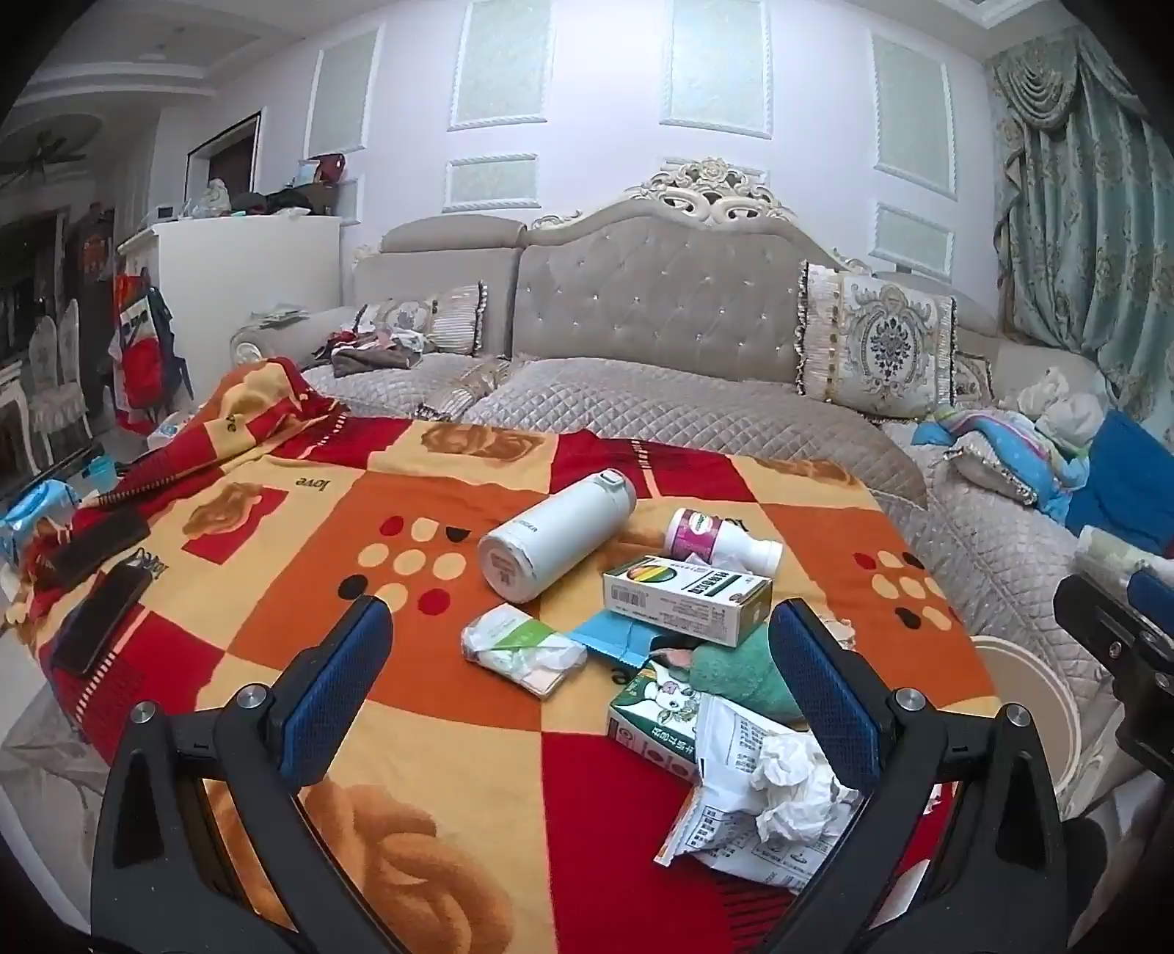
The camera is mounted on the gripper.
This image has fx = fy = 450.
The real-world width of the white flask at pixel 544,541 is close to 0.059 m.
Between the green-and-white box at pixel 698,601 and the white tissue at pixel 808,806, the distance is 0.134 m.
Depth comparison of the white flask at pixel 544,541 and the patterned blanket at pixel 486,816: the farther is the white flask.
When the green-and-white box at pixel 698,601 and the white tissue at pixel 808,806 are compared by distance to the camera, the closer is the white tissue.
